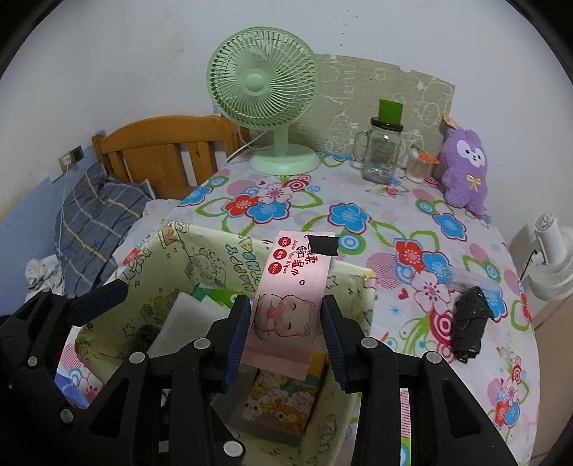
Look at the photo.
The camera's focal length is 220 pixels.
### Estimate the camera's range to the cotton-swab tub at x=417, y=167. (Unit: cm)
Approx. 44.4 cm.

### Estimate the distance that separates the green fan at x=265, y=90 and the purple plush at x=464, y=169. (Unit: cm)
Approx. 45.9 cm.

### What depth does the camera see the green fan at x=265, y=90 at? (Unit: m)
Approx. 0.313 m.

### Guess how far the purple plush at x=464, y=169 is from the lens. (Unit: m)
Approx. 0.360 m.

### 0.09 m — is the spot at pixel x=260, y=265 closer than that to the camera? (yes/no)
No.

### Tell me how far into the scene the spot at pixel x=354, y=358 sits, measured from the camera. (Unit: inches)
Approx. 2.8 in.

